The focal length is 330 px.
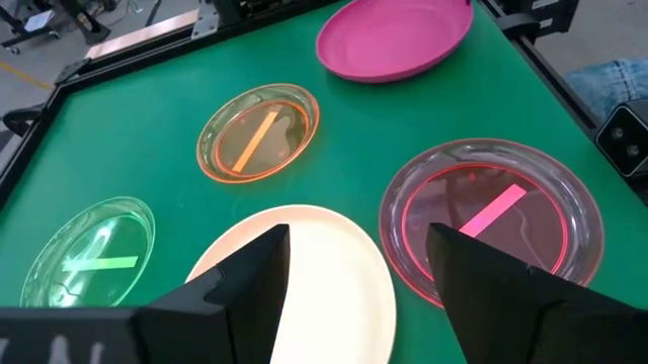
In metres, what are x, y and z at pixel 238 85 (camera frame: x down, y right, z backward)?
(-0.146, -0.129, -0.478)

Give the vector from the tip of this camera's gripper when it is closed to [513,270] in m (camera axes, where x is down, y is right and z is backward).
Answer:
(-0.001, 0.031, 0.039)

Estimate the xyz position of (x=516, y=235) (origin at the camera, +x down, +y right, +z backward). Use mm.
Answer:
(37, 141, -241)

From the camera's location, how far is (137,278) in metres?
0.322

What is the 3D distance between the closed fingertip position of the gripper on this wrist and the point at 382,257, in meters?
0.154

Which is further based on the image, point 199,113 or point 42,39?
point 42,39

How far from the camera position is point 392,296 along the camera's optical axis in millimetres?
239

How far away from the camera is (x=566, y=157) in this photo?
269mm

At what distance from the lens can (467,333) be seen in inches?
3.23

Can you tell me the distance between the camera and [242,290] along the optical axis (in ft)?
0.215

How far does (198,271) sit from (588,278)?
30.5cm

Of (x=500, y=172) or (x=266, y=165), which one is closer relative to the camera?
(x=500, y=172)

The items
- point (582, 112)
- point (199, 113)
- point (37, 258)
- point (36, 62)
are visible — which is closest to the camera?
point (582, 112)

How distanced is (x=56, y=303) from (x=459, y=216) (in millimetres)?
398

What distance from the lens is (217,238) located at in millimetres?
325

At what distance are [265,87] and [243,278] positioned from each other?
41.2cm

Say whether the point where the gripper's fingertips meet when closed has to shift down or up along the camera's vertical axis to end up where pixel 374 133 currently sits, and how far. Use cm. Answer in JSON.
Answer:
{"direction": "up", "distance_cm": 7.4}

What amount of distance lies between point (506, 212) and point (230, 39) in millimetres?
518

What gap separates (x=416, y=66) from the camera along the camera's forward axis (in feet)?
1.202

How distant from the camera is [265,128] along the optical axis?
0.400 m

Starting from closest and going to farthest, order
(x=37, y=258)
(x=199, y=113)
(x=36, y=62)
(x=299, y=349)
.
(x=299, y=349)
(x=37, y=258)
(x=199, y=113)
(x=36, y=62)

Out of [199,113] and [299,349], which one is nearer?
[299,349]

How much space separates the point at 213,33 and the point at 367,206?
0.455 metres

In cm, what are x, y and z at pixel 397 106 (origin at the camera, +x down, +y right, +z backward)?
(-8.7, 7.8, -36.3)

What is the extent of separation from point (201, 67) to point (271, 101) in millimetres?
194

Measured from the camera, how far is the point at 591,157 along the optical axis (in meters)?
0.264

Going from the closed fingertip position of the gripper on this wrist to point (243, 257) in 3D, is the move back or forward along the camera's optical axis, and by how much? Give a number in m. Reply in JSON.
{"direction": "back", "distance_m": 0.031}
